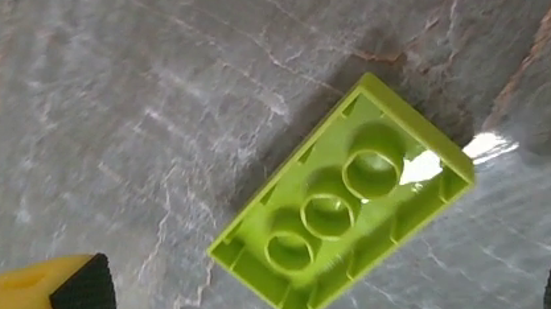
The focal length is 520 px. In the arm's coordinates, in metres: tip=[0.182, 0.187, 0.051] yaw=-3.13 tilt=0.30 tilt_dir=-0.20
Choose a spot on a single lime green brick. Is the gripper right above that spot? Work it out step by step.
Single lime green brick: at (341, 201)
Where the gripper would land: (361, 198)
Offset right in the picture ≈ -0.005 m
Offset up in the picture ≈ -0.001 m
Picture right, in the arm's axes = (cos(yaw), sin(yaw)) = (cos(-3.13), sin(-3.13)) = (-1.000, -0.012)
Picture up, in the arm's axes = (-sin(yaw), cos(yaw)) = (0.012, -1.000)
Move = offset right × picture right + offset up × picture up = -0.005 × (-1.000, -0.012) + (-0.001) × (0.012, -1.000) = (0.005, 0.001) m
Goal = tip + move = (0.182, 0.187) + (0.005, 0.001) = (0.187, 0.188) m
Length of the move = √(0.005² + 0.001²) = 0.005 m
Lined up (within 0.02 m)? 0.005 < 0.02, so yes
